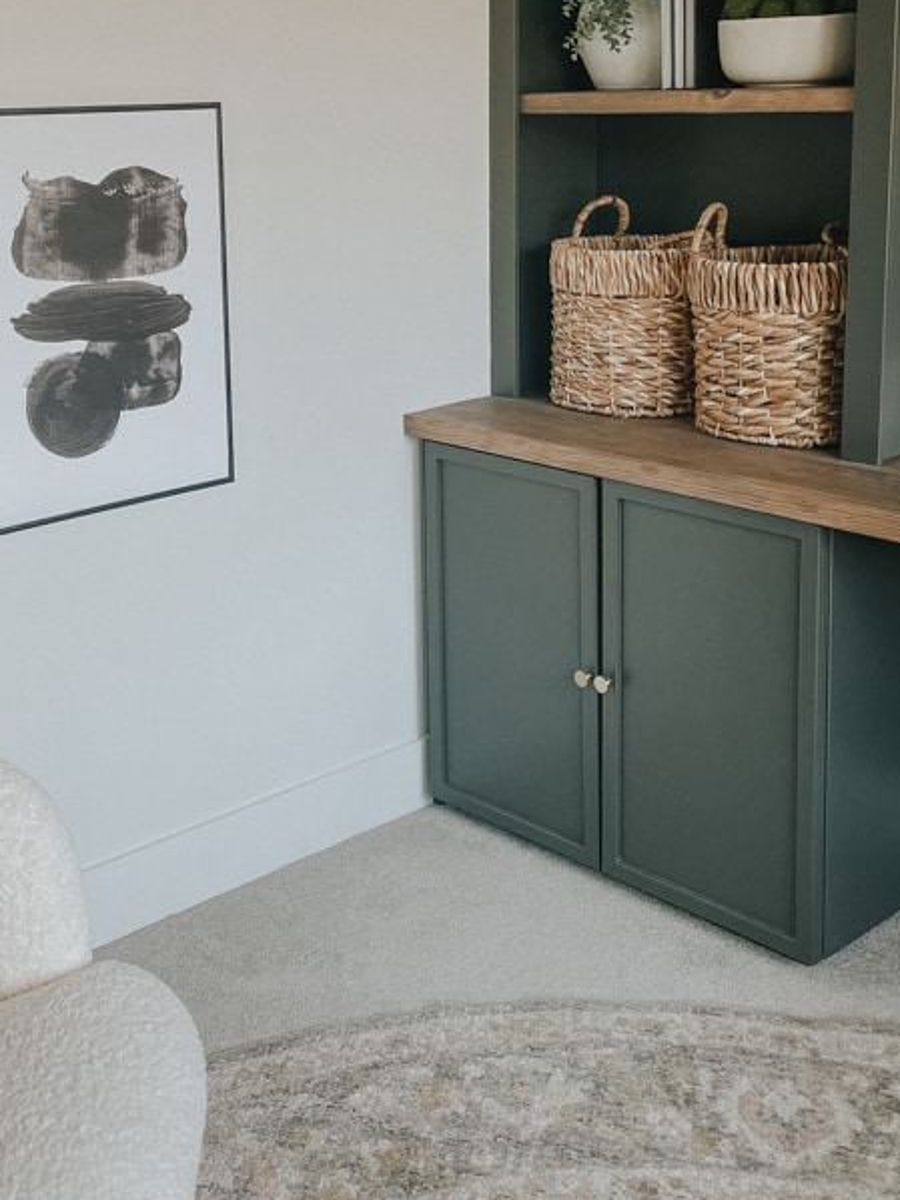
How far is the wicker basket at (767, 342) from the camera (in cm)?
274.0
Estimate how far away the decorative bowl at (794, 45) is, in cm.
270.1
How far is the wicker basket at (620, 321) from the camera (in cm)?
301.0
